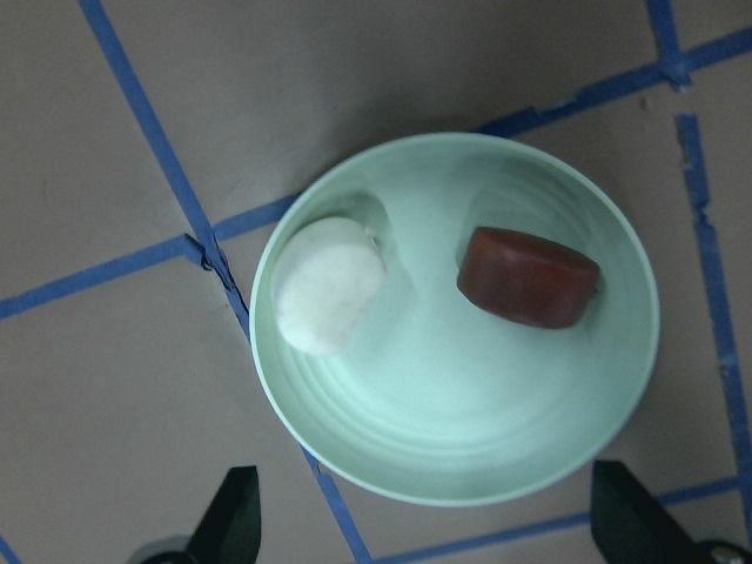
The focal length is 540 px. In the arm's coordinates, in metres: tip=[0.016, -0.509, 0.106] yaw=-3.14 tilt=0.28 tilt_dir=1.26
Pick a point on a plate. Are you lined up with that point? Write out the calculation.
Plate: pixel (450, 404)
Going straight down, the gripper lands at: (425, 316)
Offset right in the image ≈ 0.015 m
Offset up in the image ≈ -0.050 m
Image right, in the arm's axes = (cos(yaw), sin(yaw)) = (cos(-3.14), sin(-3.14)) = (-1.000, -0.002)
Image up, in the arm's axes = (-sin(yaw), cos(yaw)) = (0.002, -1.000)
Move = offset right × image right + offset up × image up = 0.015 × (-1.000, -0.002) + (-0.050) × (0.002, -1.000) = (-0.015, 0.050) m
New position = tip + move = (0.016, -0.509) + (-0.015, 0.050) = (0.001, -0.459) m
Length of the move = √((-0.015)² + 0.050²) = 0.052 m
Lined up (within 0.02 m)? 0.052 ≥ 0.02, so no
